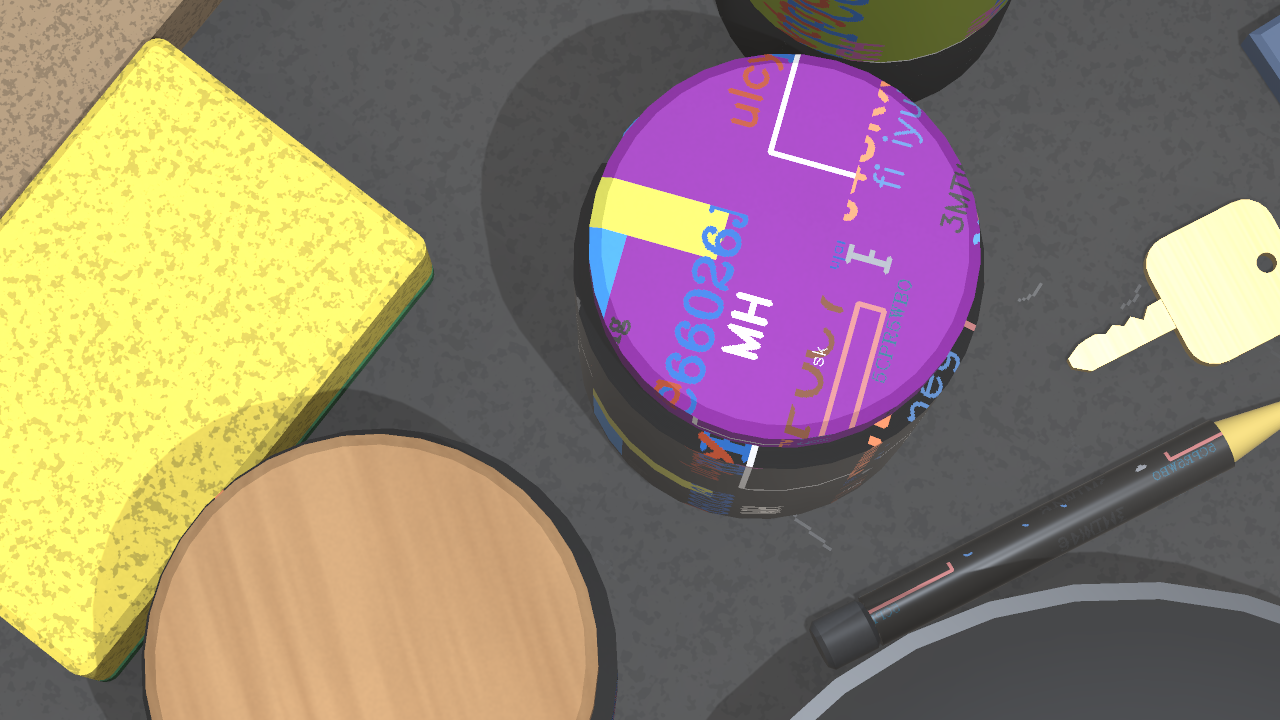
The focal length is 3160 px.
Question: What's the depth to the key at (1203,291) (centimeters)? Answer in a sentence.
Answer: I'd estimate 61.1 centimeters.

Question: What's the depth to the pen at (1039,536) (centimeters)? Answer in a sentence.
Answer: I'd estimate 59.7 centimeters.

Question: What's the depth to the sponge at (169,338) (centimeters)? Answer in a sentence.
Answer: I'd estimate 58.1 centimeters.

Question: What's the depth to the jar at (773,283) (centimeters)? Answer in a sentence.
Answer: I'd estimate 50.2 centimeters.

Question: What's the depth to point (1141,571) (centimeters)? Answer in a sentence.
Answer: I'd estimate 60.7 centimeters.

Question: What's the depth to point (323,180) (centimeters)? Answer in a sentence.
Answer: I'd estimate 58.6 centimeters.

